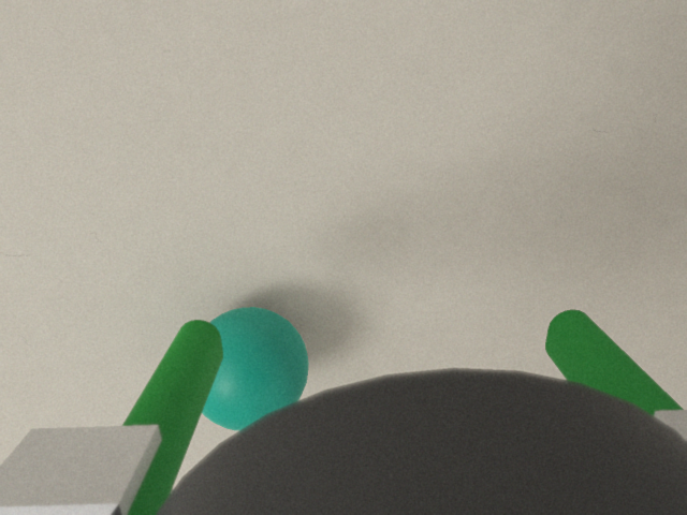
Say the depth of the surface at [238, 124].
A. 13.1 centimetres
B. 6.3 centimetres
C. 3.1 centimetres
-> A
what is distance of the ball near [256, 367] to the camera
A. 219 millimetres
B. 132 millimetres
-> B
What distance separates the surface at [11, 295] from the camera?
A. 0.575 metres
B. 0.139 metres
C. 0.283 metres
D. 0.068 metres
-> B
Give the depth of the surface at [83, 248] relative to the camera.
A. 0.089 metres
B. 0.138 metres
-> B
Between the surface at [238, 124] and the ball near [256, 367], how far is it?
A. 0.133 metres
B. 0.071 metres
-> B
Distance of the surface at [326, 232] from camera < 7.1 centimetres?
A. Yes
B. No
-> B
